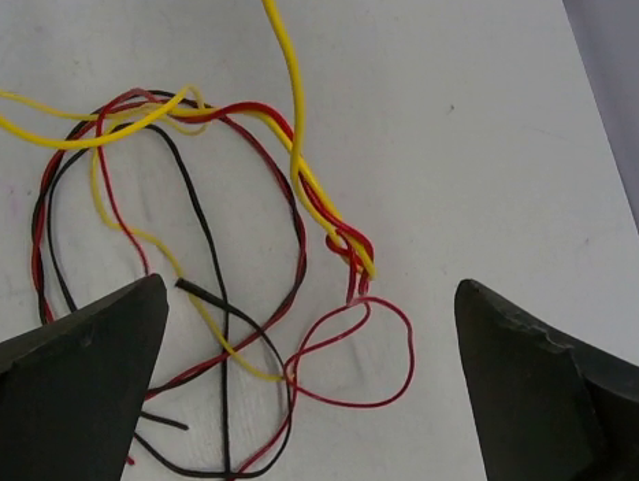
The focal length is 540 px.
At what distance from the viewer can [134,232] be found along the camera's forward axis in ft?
1.171

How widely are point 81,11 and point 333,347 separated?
0.293 metres

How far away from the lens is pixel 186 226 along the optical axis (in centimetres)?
36.8

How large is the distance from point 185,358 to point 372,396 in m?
0.137

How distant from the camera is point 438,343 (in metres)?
0.415

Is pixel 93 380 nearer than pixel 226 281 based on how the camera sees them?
Yes

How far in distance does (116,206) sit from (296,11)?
0.208 metres

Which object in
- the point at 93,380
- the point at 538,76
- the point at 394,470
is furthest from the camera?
the point at 538,76

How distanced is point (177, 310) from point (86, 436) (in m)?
0.260

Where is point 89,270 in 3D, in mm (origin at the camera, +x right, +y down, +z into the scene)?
(-147, 19, 344)

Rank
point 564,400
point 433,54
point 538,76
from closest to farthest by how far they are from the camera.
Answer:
1. point 564,400
2. point 433,54
3. point 538,76

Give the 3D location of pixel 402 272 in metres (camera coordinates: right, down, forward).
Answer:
(0.065, 0.024, 0.415)

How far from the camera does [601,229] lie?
1.602 feet

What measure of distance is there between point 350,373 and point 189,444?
119 millimetres

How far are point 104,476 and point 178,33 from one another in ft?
1.137

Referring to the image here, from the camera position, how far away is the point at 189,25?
393 millimetres

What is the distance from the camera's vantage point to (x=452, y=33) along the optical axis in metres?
0.471

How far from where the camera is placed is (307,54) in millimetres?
420

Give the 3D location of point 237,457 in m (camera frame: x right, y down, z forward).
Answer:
(-0.054, 0.142, 0.354)

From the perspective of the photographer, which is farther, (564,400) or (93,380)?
(93,380)

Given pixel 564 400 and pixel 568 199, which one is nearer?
pixel 564 400

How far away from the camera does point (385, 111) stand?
43.4 cm

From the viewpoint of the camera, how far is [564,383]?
0.274ft
